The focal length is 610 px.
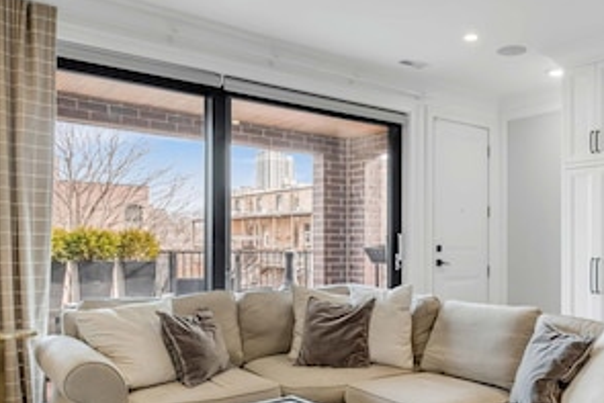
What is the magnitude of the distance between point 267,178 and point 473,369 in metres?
2.36

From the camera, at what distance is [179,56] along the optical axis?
4232mm

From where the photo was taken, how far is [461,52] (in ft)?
14.9

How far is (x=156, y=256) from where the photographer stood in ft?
14.0

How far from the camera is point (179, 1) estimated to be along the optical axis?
3883 mm

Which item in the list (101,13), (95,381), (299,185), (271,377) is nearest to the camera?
(95,381)

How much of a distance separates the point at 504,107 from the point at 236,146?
9.30ft

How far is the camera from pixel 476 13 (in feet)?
12.3

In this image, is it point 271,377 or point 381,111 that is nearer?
point 271,377

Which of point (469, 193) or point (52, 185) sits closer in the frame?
point (52, 185)

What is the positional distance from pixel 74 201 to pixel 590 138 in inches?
136

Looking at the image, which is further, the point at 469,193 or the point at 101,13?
the point at 469,193

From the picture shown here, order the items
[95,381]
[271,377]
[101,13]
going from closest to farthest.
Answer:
[95,381], [271,377], [101,13]

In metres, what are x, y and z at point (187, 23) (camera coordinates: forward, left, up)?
(4.19, 0.70, 1.14)

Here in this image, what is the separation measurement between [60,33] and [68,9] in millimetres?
150

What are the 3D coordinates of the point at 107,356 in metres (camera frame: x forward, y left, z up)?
(3.11, 0.91, -0.76)

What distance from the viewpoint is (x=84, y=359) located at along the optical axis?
9.16ft

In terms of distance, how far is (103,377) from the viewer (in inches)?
108

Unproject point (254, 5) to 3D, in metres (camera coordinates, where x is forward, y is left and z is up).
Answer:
(3.86, 0.25, 1.19)

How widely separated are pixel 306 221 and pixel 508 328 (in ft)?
7.78

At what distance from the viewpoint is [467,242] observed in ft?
18.4

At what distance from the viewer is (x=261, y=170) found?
187 inches

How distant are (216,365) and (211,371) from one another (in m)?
0.05
